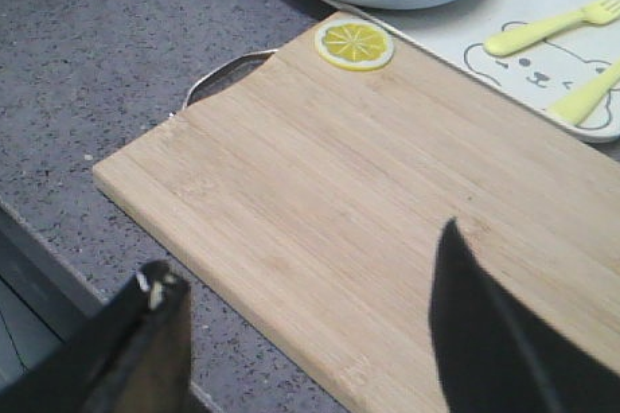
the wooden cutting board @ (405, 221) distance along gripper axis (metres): 0.23
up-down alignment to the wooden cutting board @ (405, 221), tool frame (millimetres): down: 113
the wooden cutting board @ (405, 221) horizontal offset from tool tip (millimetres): right: 59
